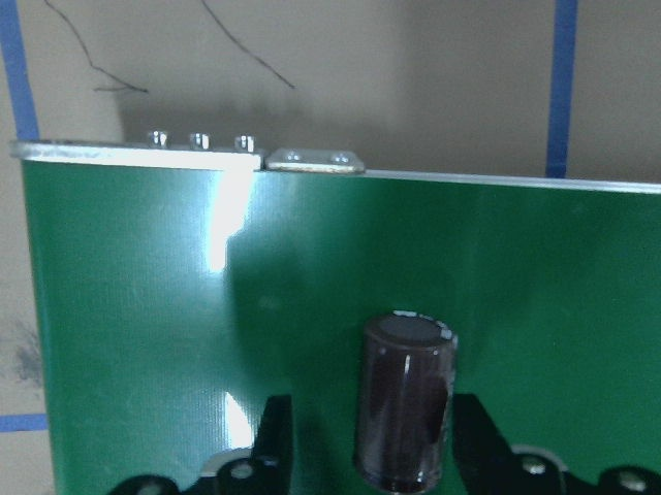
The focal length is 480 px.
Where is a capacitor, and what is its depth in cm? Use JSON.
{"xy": [405, 404], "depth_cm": 14.5}
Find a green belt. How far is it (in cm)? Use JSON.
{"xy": [134, 290], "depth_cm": 16.2}
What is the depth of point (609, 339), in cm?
17.2
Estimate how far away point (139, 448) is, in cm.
17.6
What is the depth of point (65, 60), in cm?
20.9
